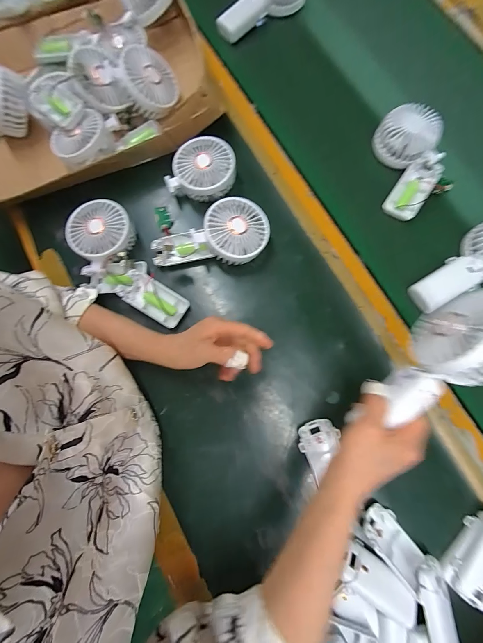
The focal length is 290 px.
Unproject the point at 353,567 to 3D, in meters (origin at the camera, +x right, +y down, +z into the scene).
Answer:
(0.126, 0.277, 0.322)

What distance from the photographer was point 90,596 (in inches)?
8.51

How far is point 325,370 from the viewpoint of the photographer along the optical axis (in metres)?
0.386

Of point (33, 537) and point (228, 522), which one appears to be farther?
point (228, 522)

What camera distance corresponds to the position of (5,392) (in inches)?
8.72

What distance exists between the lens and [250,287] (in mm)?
422

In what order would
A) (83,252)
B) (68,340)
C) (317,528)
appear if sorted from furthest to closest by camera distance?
(83,252), (68,340), (317,528)

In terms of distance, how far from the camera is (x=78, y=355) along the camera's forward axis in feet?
0.981

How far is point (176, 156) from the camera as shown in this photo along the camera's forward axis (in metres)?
0.421

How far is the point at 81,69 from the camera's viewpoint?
0.408m

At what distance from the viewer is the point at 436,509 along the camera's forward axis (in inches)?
14.02

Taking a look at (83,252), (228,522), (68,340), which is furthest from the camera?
(83,252)

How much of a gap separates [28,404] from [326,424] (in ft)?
1.048

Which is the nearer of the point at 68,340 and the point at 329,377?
the point at 68,340

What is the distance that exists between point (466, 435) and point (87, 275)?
1.851 ft

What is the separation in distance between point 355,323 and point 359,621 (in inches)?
13.46

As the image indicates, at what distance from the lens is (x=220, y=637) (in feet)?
0.814

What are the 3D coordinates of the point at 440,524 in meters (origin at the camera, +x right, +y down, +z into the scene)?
(0.245, 0.250, 0.351)

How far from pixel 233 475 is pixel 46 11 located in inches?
32.43

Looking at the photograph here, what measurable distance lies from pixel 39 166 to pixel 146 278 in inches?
12.71

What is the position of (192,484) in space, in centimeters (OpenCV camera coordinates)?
(-6.3, 21.1, 36.9)

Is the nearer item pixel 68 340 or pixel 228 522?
pixel 68 340

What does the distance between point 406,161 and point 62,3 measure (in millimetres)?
644
